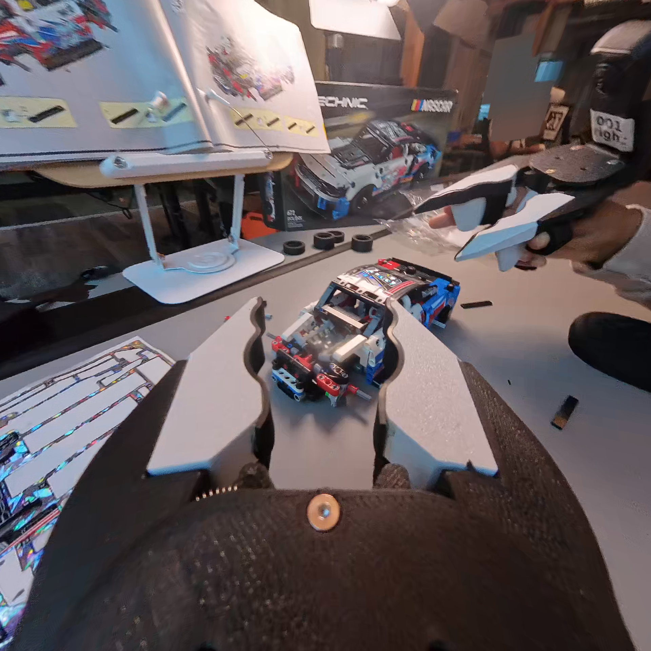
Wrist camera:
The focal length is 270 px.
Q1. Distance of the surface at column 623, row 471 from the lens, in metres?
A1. 0.207

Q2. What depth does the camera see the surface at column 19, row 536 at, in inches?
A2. 6.3

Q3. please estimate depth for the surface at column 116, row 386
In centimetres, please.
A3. 25.4

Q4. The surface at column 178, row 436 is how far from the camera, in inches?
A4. 2.6

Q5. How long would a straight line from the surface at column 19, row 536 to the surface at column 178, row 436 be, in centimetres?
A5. 19.7

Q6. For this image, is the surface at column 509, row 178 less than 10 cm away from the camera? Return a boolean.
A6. false

